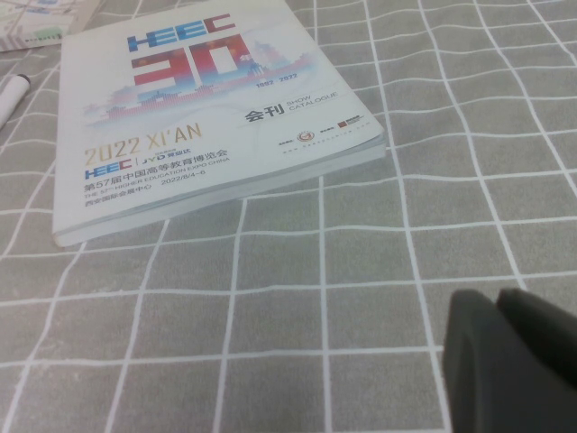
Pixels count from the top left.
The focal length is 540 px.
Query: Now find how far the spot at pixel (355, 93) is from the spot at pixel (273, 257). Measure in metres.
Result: 0.166 metres.
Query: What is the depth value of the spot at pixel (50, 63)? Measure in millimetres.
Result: 505 millimetres.
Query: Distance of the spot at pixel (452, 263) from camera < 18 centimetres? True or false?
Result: False.
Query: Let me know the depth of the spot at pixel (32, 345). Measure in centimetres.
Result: 28.0 centimetres.
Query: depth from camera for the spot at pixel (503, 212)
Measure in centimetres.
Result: 29.6 centimetres.
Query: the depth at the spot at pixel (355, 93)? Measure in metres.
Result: 0.403 metres.
